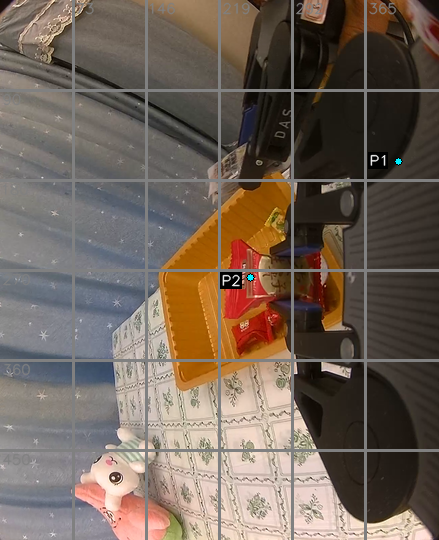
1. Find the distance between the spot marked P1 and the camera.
That's 0.040 m.
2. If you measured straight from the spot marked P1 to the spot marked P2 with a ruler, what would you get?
They're about 0.104 m apart.
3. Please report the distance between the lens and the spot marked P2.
0.139 m from the camera.
